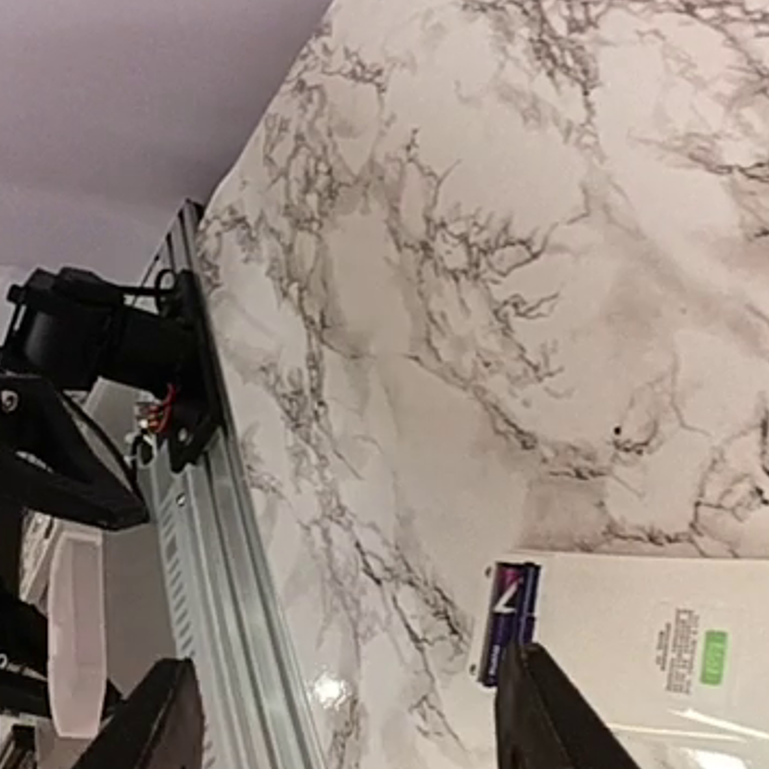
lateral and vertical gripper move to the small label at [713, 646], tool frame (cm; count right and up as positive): (10.1, -7.0)
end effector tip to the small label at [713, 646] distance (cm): 13.3
